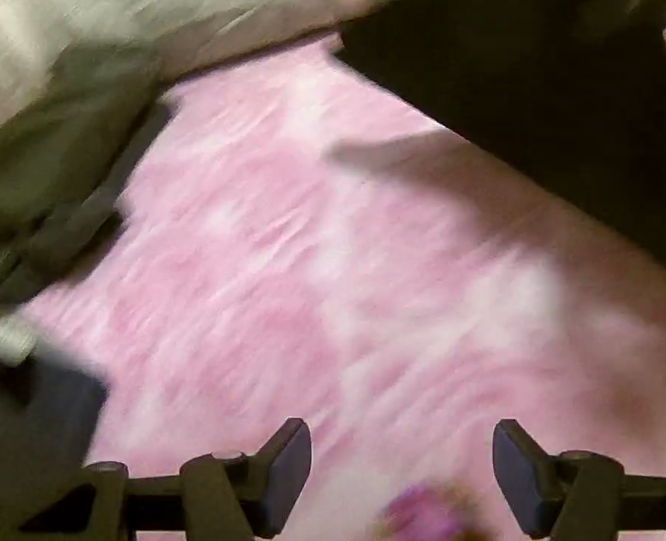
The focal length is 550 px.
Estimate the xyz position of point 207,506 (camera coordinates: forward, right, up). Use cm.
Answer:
(8.4, -2.1, -3.8)

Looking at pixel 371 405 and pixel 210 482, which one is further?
pixel 371 405

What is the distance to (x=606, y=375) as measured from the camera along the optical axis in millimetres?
245

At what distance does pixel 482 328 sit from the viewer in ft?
0.92

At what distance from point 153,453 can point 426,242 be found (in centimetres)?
19.5

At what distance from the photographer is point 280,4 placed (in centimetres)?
51.3

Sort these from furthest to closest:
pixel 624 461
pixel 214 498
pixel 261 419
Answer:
1. pixel 261 419
2. pixel 624 461
3. pixel 214 498

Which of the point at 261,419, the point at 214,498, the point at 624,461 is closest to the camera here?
the point at 214,498

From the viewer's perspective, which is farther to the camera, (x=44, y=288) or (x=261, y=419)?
(x=44, y=288)

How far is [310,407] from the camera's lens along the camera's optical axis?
27.5 centimetres

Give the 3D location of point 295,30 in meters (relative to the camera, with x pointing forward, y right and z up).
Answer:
(0.525, -0.043, 0.240)

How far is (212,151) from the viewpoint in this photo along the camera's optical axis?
1.418 feet

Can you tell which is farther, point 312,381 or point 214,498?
point 312,381

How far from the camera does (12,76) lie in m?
0.53

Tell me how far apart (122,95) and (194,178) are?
0.10 m

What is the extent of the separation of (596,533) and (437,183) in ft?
0.98

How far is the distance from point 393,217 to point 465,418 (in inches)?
5.46

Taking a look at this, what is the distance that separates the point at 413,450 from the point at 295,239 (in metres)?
0.16

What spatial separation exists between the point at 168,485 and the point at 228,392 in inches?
7.91

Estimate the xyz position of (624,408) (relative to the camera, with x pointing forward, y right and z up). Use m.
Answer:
(0.232, 0.136, -0.064)

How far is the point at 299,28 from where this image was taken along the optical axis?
524 millimetres

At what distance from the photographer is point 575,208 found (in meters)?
0.31

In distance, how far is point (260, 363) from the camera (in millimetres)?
300
